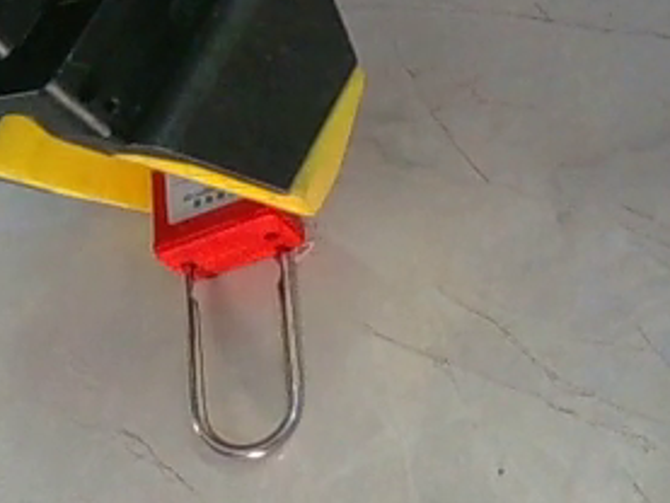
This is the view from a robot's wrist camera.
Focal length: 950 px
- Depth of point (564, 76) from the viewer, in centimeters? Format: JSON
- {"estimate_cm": 25.6}
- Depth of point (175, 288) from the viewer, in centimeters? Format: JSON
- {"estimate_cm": 28.1}
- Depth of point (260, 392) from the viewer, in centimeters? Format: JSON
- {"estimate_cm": 25.3}
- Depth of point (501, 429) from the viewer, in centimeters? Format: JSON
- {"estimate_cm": 22.0}
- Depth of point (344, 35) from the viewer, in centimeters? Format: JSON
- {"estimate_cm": 21.2}
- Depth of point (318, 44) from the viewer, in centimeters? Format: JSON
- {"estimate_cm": 20.7}
